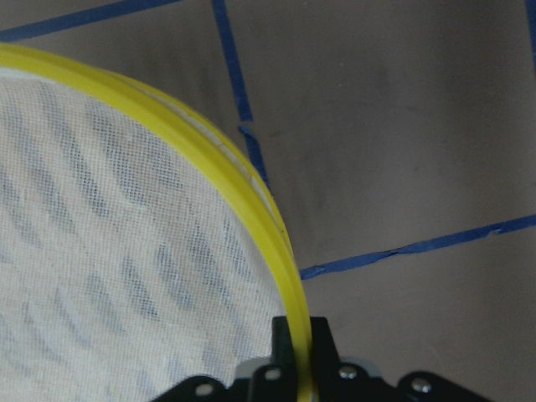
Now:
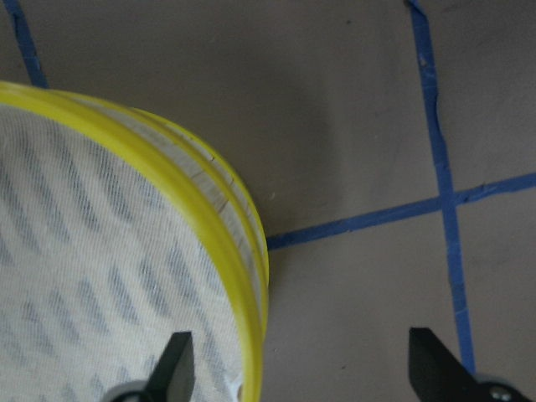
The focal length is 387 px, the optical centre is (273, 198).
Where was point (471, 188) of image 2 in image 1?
[303, 268]
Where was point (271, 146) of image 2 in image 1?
hidden
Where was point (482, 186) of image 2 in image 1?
[312, 267]
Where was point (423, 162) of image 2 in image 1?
hidden
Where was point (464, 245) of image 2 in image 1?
hidden
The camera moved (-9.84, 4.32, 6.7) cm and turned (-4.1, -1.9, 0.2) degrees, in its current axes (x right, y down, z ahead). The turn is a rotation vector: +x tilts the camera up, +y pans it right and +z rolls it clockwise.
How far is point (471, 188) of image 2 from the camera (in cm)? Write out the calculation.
In image 1: (303, 268)
Lens distortion: small
Corrected for the turn = (303, 268) rotated by (4.1, 1.9, -0.2) degrees = (316, 240)
Disparity in x = 316 - 471 = -155 px
Pixels from centre = 316 - 273 = 43 px
Depth = (focal length * move right - pixels from centre * move ahead) / disparity = (387 * (-9.84) - 43 * 6.7) / (-155) = (-3808.08 - 288.1) / (-155) = -4096.18 / (-155) = 26.4 cm
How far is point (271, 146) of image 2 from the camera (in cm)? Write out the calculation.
In image 1: hidden, so can't triangulate
Depth ~ 25.8 cm
